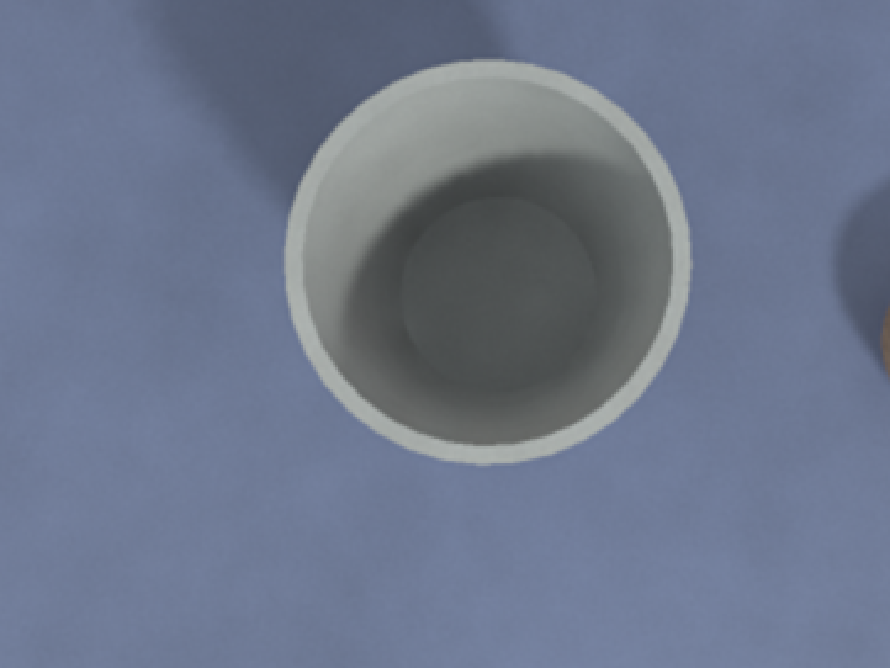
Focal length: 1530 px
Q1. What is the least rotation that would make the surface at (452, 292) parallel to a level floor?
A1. about 0 degrees

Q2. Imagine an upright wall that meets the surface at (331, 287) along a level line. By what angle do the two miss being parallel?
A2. about 8 degrees

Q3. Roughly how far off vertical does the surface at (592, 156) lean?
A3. about 8 degrees

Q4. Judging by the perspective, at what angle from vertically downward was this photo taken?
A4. about 5 degrees

